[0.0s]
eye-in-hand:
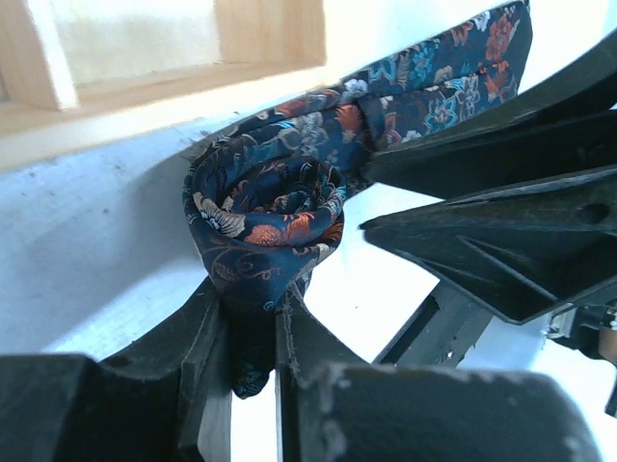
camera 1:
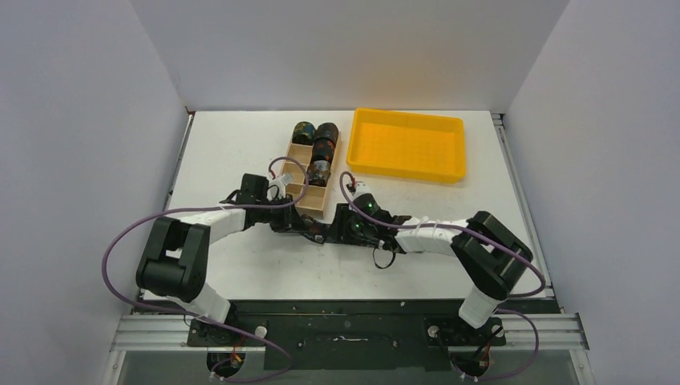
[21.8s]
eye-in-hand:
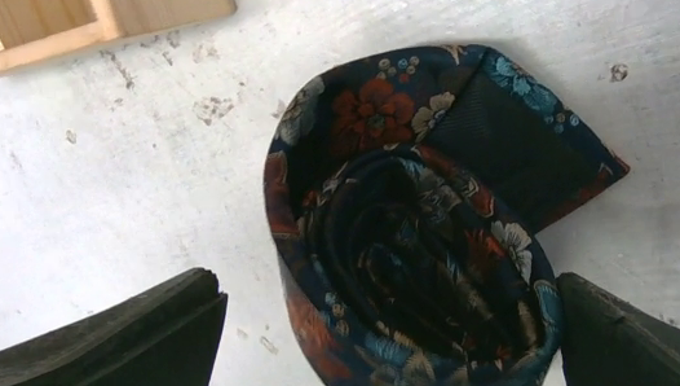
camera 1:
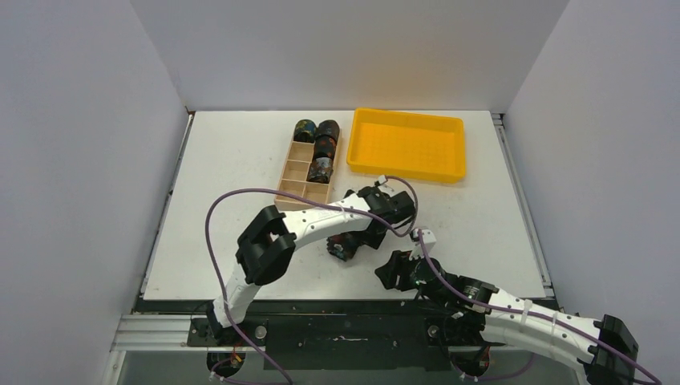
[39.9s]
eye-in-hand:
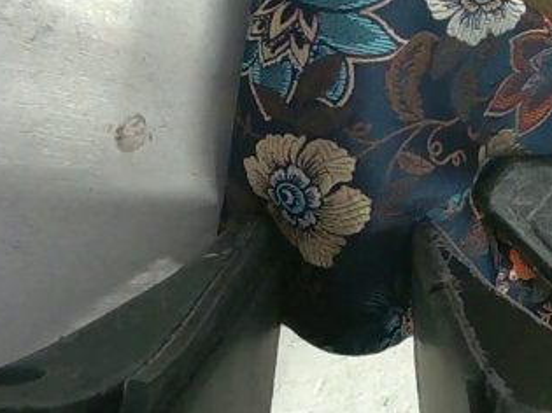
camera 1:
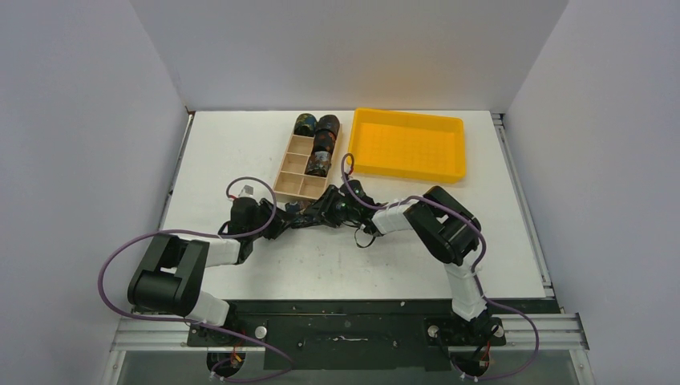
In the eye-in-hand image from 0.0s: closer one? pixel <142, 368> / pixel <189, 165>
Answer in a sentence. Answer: Comparing pixel <142, 368> with pixel <189, 165>, the nearer to the camera is pixel <142, 368>.
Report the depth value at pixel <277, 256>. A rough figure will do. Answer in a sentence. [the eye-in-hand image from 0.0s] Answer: The distance from the camera to pixel <277, 256> is 113 mm.
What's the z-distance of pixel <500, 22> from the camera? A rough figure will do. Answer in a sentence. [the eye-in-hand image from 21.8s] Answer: By my estimate, pixel <500, 22> is 167 mm from the camera.
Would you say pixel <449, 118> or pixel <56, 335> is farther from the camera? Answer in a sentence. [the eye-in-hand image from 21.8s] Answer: Depth comparison of pixel <449, 118> and pixel <56, 335>: the farther is pixel <449, 118>.
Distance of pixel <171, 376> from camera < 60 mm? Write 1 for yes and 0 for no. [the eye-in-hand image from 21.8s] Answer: 0
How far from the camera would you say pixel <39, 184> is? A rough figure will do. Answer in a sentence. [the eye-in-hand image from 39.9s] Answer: Relative to the camera, pixel <39, 184> sits at a depth of 127 mm.
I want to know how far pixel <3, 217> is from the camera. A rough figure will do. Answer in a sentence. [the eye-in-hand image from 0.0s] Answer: Relative to the camera, pixel <3, 217> sits at a depth of 116 mm.
